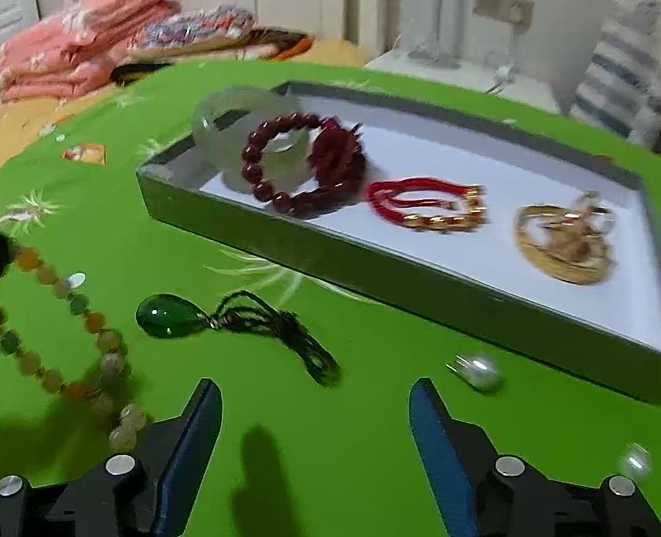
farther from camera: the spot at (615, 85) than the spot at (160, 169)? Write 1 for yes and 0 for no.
1
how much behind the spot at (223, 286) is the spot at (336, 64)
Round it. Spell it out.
eighty centimetres
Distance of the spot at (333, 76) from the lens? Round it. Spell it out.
forty-one centimetres
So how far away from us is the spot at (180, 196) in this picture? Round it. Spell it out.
nineteen centimetres
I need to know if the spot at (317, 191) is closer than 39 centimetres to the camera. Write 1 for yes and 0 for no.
1
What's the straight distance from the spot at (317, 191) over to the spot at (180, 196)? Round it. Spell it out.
seven centimetres
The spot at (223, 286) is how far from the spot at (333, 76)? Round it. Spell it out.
thirty-three centimetres
